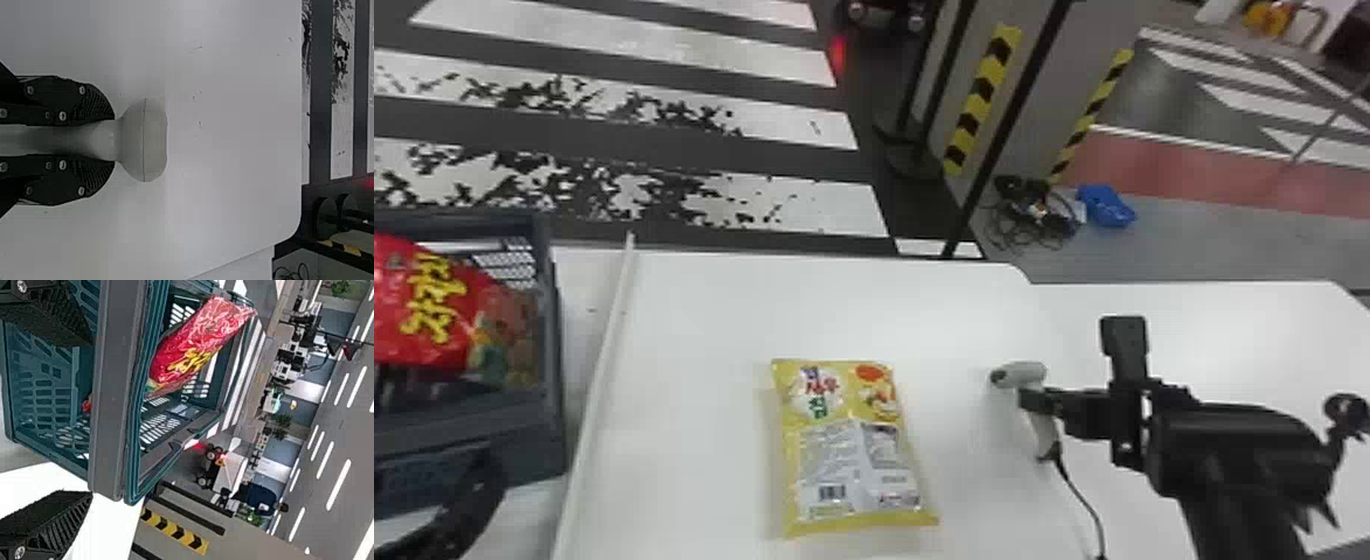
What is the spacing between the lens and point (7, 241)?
0.189m

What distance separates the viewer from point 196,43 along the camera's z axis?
0.284 metres

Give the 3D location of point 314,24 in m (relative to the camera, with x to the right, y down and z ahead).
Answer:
(0.926, -0.843, 1.803)

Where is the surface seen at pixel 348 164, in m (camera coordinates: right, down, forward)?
(1.382, 0.205, 2.127)

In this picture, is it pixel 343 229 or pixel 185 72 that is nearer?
pixel 185 72

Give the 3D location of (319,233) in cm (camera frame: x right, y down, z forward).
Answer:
(97.9, 69.6, 184.7)

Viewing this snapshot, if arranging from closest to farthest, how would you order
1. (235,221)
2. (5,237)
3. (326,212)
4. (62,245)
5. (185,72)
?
(5,237), (62,245), (185,72), (235,221), (326,212)

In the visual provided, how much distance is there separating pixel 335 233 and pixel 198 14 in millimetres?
2229

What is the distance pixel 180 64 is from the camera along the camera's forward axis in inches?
10.71

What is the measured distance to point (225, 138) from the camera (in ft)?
1.018

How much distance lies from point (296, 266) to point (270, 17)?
1.833 meters

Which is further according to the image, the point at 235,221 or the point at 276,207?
the point at 276,207

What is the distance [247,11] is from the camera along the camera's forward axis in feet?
1.082

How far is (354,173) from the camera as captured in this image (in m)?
2.199

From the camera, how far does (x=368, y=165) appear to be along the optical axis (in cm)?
236.9

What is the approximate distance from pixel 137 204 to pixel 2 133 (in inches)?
4.91

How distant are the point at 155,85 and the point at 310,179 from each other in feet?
5.968

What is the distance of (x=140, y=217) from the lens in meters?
0.249

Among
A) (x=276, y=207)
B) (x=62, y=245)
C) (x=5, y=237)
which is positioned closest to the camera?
(x=5, y=237)

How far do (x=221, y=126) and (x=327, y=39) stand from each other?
205.1cm

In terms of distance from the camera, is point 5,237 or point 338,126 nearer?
point 5,237

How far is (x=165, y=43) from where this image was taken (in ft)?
0.858

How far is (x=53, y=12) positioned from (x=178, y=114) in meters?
0.141
